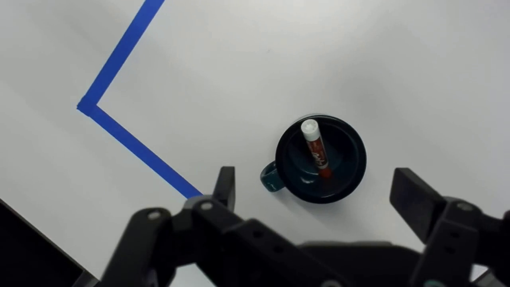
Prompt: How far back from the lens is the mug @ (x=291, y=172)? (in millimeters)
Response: I'd estimate 365 millimeters.

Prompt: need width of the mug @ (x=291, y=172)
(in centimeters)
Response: Probably around 10.2 centimeters.

